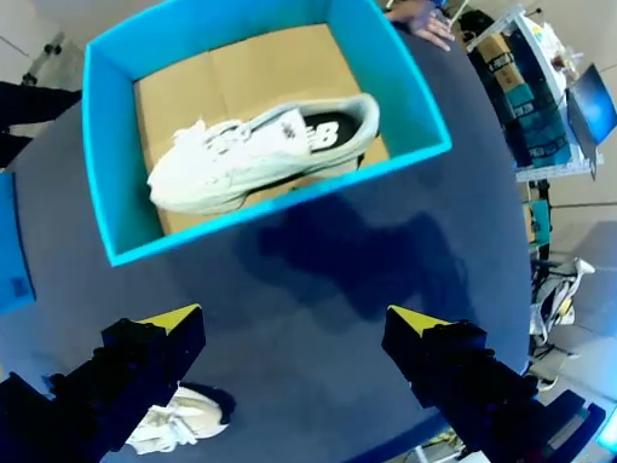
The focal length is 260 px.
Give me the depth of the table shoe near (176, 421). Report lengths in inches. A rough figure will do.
11
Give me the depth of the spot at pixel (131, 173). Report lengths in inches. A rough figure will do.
11
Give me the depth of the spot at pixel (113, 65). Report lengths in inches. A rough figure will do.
9
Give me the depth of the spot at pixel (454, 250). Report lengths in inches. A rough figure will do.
15
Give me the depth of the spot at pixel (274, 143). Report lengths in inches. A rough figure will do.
10
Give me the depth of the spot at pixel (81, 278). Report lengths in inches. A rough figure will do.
12
